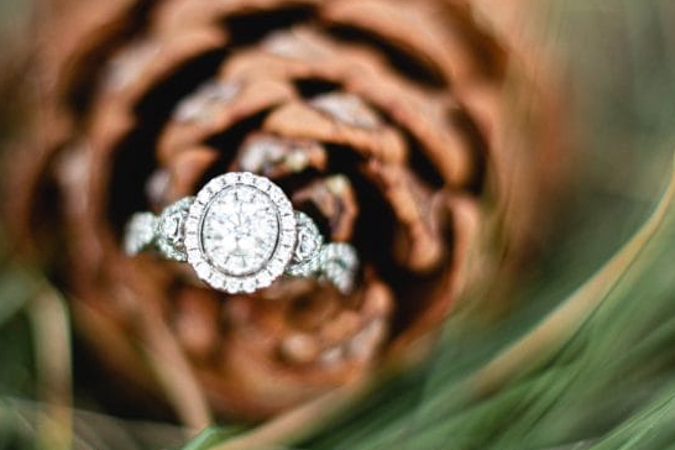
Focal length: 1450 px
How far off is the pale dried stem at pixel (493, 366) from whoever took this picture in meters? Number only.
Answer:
0.125
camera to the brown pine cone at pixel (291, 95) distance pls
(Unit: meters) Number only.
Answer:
0.121
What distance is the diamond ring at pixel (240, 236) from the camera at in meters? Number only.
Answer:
0.118
